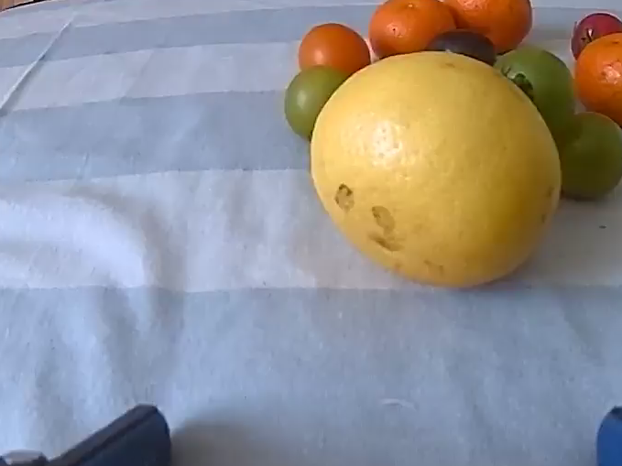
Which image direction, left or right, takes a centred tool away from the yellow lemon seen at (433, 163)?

left

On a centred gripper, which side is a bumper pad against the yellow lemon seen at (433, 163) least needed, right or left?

left

